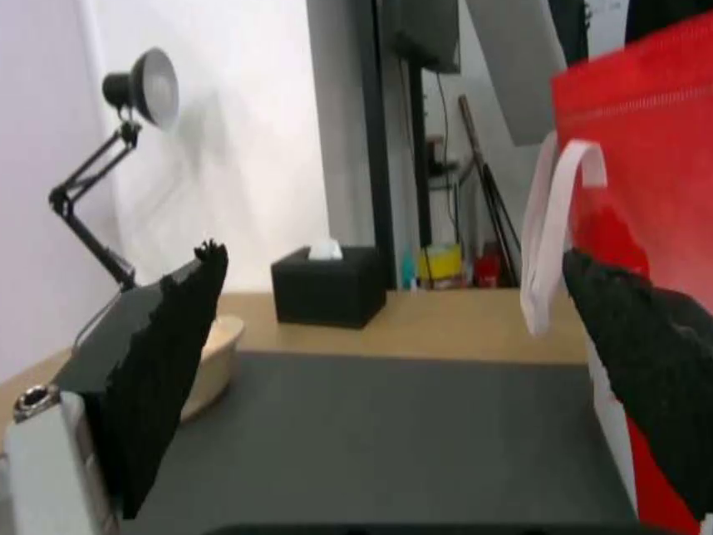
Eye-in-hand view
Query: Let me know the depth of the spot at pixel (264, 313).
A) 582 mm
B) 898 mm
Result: B)
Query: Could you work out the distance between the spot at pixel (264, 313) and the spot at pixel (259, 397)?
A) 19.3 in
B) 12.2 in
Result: B)
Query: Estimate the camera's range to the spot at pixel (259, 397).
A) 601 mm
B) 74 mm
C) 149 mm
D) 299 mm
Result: A)
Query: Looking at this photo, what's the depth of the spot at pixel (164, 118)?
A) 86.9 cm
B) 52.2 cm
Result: A)
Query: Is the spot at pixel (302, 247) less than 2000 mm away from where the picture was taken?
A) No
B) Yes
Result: B)
